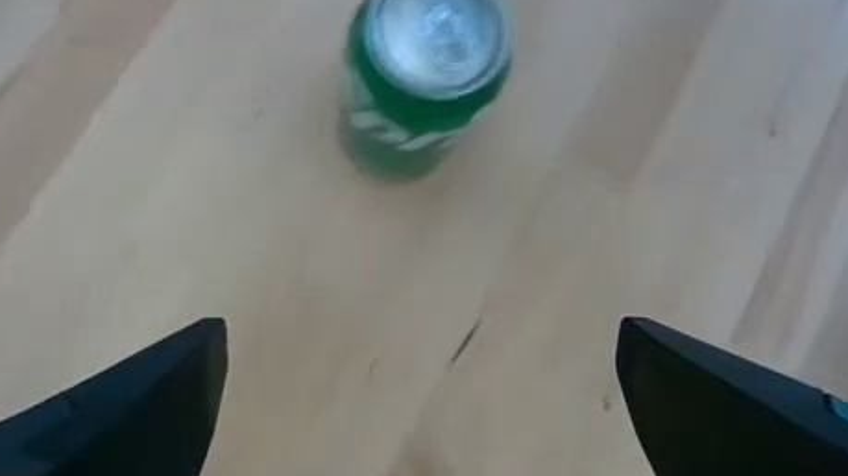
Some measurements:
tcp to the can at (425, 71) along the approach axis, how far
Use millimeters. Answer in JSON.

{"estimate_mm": 131}

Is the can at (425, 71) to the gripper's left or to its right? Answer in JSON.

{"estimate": "right"}

